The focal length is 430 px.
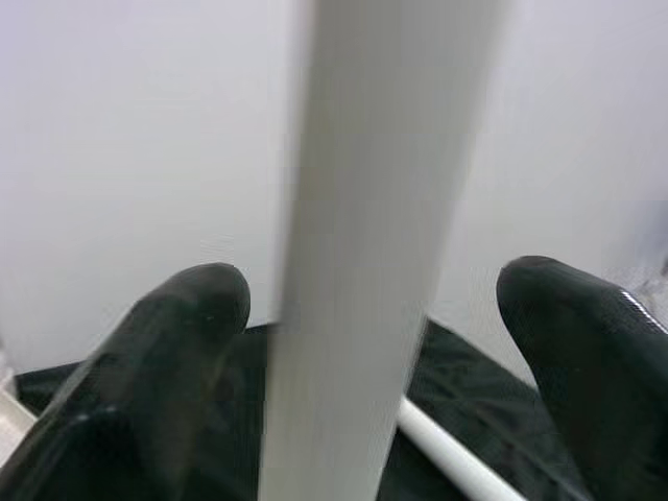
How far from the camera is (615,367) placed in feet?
0.205

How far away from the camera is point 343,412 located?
0.329 ft

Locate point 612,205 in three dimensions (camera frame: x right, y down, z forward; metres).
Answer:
(0.539, -0.090, 0.823)

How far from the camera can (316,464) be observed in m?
0.109

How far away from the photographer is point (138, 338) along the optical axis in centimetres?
6.3

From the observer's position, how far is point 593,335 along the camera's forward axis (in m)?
0.067

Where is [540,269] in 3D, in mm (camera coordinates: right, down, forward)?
(43, 4, 89)

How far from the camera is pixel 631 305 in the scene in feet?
0.223

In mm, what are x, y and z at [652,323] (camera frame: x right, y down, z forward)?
(48, 11, 64)

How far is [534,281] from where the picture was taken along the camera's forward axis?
0.287 ft

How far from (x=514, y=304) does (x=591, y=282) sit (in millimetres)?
20

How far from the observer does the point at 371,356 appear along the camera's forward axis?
0.094m

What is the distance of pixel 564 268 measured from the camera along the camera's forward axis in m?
0.085

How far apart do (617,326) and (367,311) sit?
44 mm

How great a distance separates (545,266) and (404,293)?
0.100 ft

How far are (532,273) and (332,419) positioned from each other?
0.056 meters
